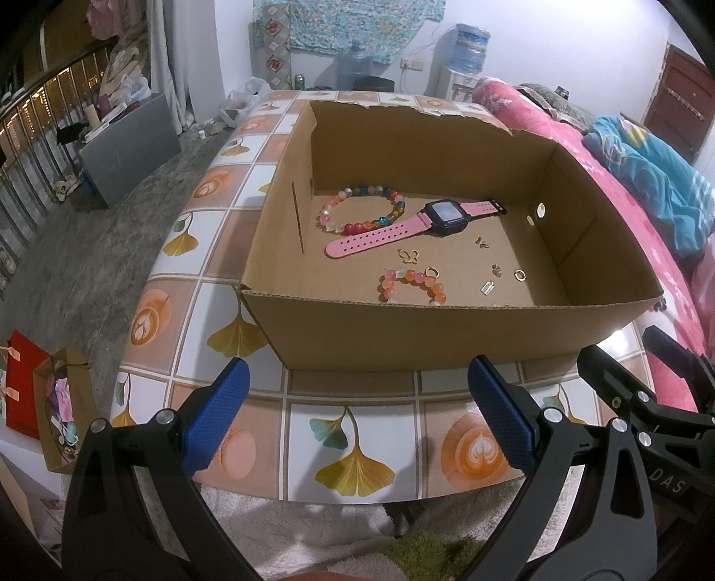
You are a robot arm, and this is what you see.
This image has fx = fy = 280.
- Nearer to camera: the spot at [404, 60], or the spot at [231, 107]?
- the spot at [231, 107]
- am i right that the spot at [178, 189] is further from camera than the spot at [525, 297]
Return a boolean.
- true
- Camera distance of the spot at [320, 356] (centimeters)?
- 16.5 cm
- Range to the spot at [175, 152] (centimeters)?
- 119.2 cm
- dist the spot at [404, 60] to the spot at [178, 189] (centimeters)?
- 177.4 cm
